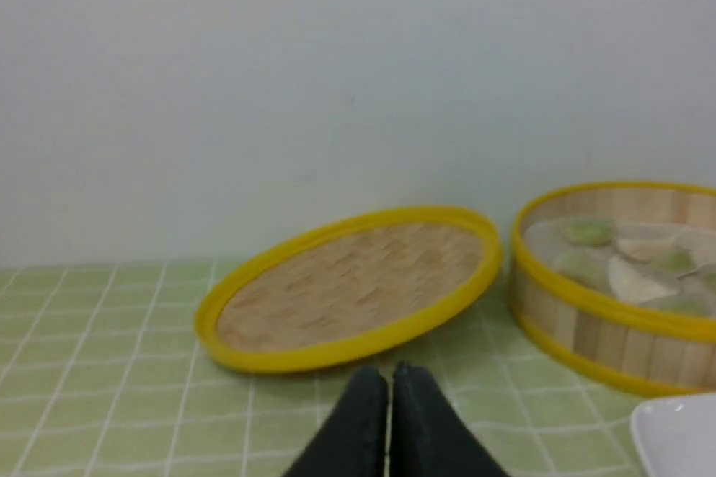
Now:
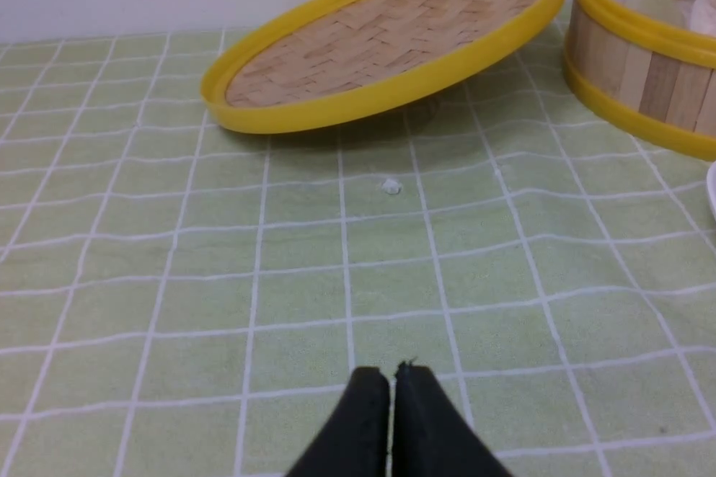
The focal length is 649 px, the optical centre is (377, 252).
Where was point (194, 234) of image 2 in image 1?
[185, 465]
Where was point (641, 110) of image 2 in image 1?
[575, 350]
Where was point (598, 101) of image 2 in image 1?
[538, 336]
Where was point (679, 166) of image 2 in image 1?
[609, 402]
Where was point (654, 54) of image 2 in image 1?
[579, 310]
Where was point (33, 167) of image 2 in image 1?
[38, 394]
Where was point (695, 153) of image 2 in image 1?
[624, 389]
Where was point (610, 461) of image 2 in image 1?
out of view
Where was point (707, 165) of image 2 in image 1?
[633, 404]
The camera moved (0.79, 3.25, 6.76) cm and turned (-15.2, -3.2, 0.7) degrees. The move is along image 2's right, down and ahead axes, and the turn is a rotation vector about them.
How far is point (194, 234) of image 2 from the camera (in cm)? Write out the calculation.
In image 1: (185, 465)
Lens distortion: small
Corrected for the turn = (185, 465) rotated by (15.2, 3.2, -0.7) degrees = (234, 286)
Shift in y = 286 - 234 = 52 px
Pixels from centre = 286 - 252 = 34 px
Depth = (focal length * move down - pixels from centre * move ahead) / shift = (649 * 3.25 - 34 * 6.76) / 52 = (2109.25 - 229.84) / 52 = 1879.41 / 52 = 36.1 cm
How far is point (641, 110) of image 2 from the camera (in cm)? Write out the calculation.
In image 1: (575, 350)
Lens distortion: small
Corrected for the turn = (575, 350) rotated by (15.2, 3.2, -0.7) degrees = (615, 174)
Shift in y = 174 - 110 = 64 px
Pixels from centre = 174 - 252 = -78 px
Depth = (focal length * move down - pixels from centre * move ahead) / shift = (649 * 3.25 - (-78) * 6.76) / 64 = (2109.25 - (-527.28)) / 64 = 2636.53 / 64 = 41.2 cm
